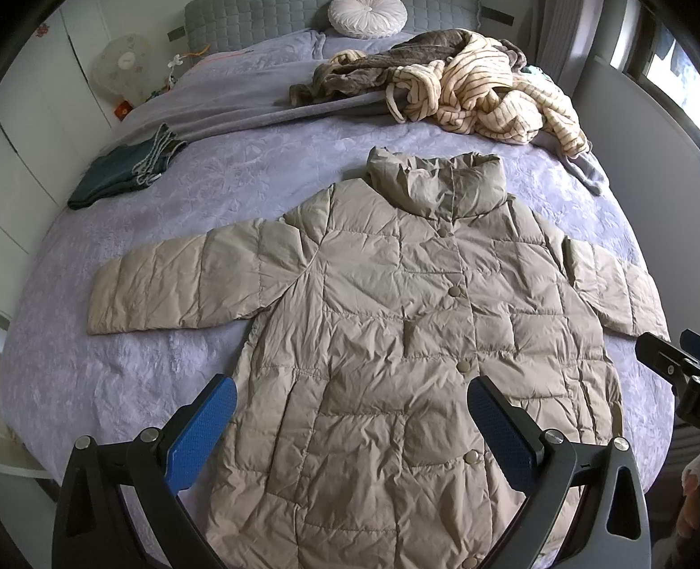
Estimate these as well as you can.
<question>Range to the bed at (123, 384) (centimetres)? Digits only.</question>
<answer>29.9</answer>
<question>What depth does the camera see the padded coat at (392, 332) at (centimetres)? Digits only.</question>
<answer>31.7</answer>
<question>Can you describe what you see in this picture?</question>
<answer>A khaki quilted coat is spread out on a bed with a purplish-grey cover, with rumpled fabrics and a round cushion farther back and black and blue gripper jaws in the foreground.</answer>
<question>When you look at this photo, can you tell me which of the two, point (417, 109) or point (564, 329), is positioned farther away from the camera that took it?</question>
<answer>point (417, 109)</answer>
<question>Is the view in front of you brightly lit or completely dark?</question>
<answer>Brightly lit</answer>
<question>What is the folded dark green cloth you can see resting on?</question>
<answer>The bed</answer>
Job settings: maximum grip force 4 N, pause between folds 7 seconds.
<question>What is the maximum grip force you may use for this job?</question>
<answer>4 N</answer>
